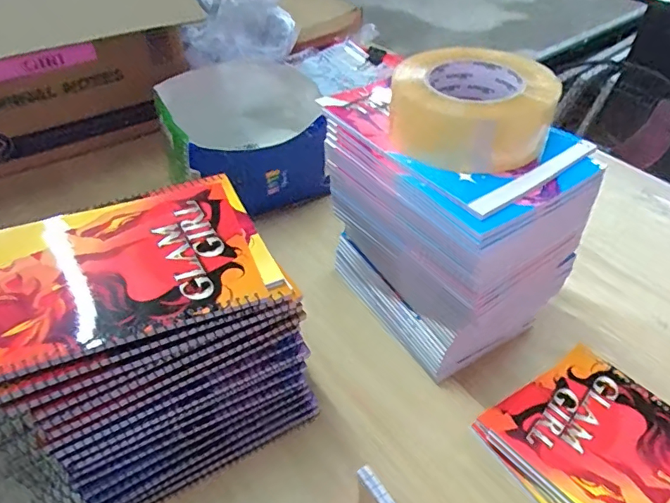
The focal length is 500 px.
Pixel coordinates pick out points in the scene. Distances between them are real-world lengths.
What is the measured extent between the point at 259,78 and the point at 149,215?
0.474 m

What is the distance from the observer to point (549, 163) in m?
0.413

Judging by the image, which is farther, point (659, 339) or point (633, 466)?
point (659, 339)

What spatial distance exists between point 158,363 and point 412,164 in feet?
0.800

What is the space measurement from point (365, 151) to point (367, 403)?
242 millimetres

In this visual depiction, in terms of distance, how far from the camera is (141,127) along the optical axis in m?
0.886

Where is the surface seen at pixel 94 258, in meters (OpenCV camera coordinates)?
(-0.178, 0.005, 0.374)

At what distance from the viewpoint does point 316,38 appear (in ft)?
3.773

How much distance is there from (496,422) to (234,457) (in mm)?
244

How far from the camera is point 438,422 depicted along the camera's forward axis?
491 millimetres

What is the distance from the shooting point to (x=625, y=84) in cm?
219.5

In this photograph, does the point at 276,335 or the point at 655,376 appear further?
the point at 655,376

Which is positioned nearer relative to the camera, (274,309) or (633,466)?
(274,309)

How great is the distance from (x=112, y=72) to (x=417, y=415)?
68.5 centimetres

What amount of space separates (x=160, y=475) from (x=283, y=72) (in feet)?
2.055

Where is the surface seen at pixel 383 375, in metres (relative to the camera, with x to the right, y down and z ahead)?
(0.050, 0.127, 0.517)

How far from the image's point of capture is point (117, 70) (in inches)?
31.46

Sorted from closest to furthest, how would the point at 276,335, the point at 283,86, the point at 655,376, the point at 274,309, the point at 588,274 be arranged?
the point at 274,309 → the point at 276,335 → the point at 655,376 → the point at 588,274 → the point at 283,86

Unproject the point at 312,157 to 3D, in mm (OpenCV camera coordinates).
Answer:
(-30, -128, 685)

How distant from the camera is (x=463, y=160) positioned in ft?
1.345

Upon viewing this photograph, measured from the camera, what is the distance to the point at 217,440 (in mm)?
436

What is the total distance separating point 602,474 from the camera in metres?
0.429

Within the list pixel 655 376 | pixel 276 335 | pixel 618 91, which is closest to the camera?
pixel 276 335
